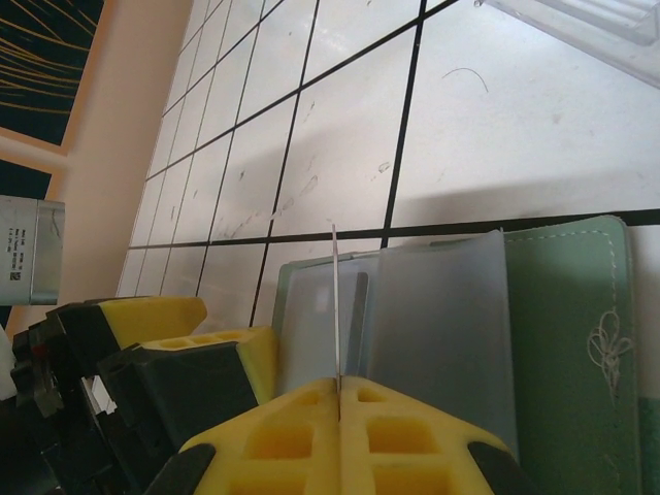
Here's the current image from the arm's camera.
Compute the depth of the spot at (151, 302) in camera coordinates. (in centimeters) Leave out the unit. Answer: 25.5
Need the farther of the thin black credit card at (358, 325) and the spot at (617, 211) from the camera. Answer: thin black credit card at (358, 325)
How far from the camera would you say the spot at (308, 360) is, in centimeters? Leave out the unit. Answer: 16.9
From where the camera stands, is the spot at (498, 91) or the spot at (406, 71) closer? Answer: spot at (498, 91)
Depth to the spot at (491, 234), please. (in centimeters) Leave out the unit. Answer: 12.4
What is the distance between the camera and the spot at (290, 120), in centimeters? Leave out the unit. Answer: 26.2
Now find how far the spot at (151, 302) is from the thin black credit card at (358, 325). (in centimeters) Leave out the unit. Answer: 15.8
